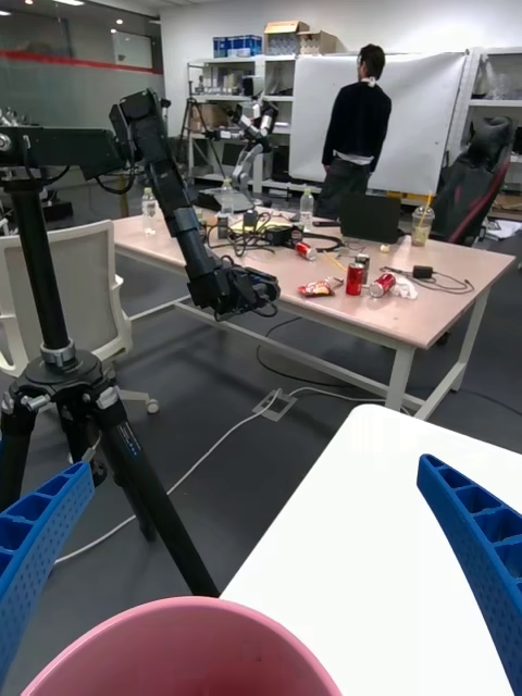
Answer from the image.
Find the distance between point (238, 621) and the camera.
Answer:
About 0.7 ft.
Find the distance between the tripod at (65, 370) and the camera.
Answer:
About 2.0 ft.
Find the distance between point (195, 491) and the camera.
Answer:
About 5.4 ft.
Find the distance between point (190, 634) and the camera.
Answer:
About 0.8 ft.
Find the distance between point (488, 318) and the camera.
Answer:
About 10.2 ft.
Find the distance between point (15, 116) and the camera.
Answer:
About 15.1 ft.
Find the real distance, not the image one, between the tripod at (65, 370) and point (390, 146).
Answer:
About 19.0 ft.
